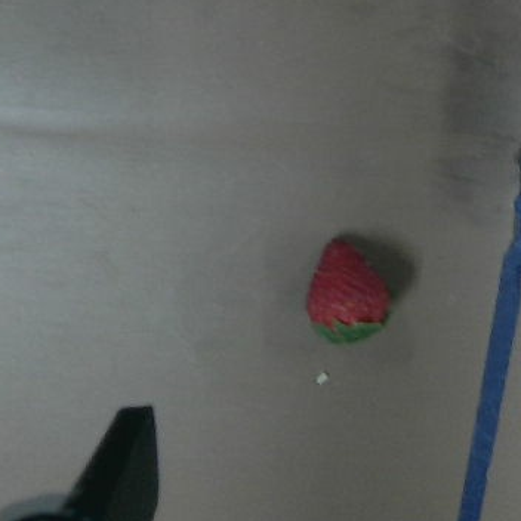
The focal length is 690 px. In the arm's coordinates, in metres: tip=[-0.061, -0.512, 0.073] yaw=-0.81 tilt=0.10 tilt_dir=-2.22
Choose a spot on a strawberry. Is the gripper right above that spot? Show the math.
Strawberry: pixel (348, 298)
Going straight down, the gripper lands at: (345, 306)
Gap right in the picture ≈ 0.001 m
Gap up in the picture ≈ 0.003 m
Picture right, in the arm's axes = (cos(yaw), sin(yaw)) = (cos(-0.81), sin(-0.81)) = (0.689, -0.724)
Picture up, in the arm's axes = (-sin(yaw), cos(yaw)) = (0.724, 0.689)
Move = gap right × picture right + gap up × picture up = 0.001 × (0.689, -0.724) + 0.003 × (0.724, 0.689) = (0.003, 0.001) m
Target = tip + move = (-0.061, -0.512) + (0.003, 0.001) = (-0.058, -0.511) m
Length of the move = √(0.003² + 0.001²) = 0.003 m
Lined up (within 0.02 m)? 0.003 < 0.02, so yes
